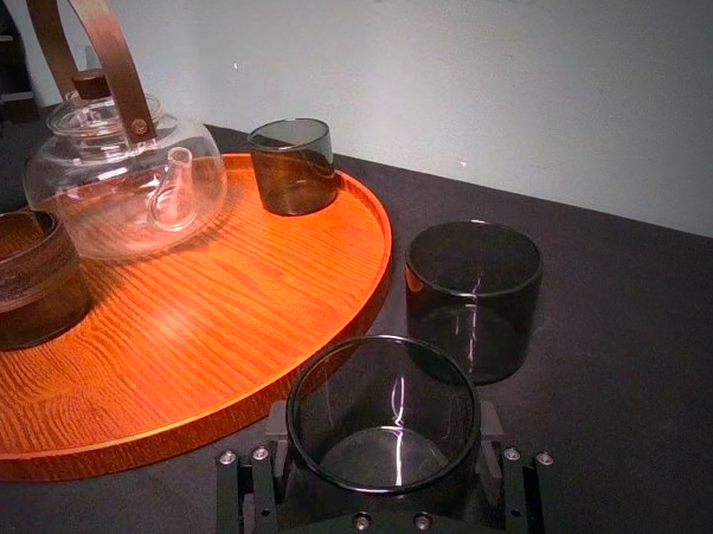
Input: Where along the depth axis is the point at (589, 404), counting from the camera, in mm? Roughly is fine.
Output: 229 mm
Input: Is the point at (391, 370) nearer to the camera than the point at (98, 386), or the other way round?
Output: the point at (391, 370)
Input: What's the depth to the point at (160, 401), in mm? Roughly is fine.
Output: 245 mm
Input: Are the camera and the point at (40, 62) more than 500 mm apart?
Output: yes
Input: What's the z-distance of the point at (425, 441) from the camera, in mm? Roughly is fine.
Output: 195 mm
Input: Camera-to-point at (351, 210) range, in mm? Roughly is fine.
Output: 409 mm
